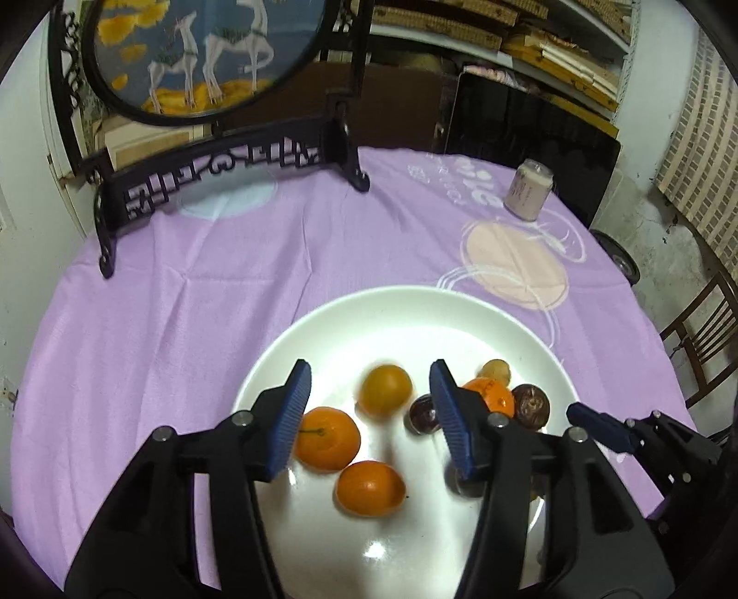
Does the wide white ceramic plate @ column 406, row 300 sit beyond the 0.1 m mark from the camera? (yes/no)
Yes.
How far from the wide white ceramic plate @ column 406, row 300 is the surface at column 463, row 266? Answer in m.
Approx. 0.120 m.
depth of the round yellow-orange fruit @ column 385, row 390
Answer in m.
Approx. 0.163 m.
Is it the surface at column 463, row 266 or the surface at column 514, row 184 that's closer to the camera?
The surface at column 463, row 266.
Hey, which is nearer the camera, the surface at column 592, row 371 or the surface at column 548, row 110?
The surface at column 592, row 371.
Which is further into the scene, the surface at column 440, row 464 or the surface at column 276, row 324?
The surface at column 276, row 324.
What depth does the camera see the surface at column 457, row 347 at? Answer in m.
Approx. 0.224 m.
